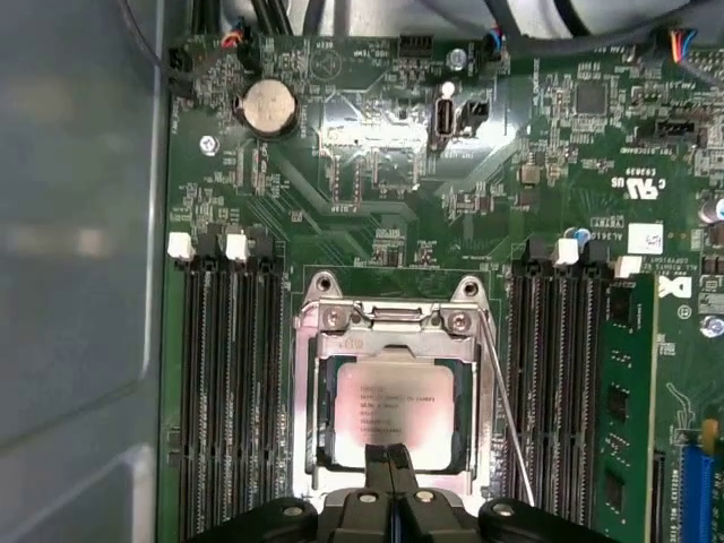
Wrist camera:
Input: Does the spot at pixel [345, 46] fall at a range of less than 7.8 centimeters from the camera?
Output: Nope
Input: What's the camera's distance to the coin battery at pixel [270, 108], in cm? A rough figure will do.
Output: Around 17 centimeters.
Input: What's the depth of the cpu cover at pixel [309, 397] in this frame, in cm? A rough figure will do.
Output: Around 17 centimeters.
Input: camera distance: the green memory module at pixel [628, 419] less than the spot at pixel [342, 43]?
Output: Yep
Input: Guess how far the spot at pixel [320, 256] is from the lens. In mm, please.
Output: Estimated at 172 millimeters.
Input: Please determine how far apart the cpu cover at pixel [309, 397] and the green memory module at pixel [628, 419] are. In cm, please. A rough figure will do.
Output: Best guess: 11 centimeters.
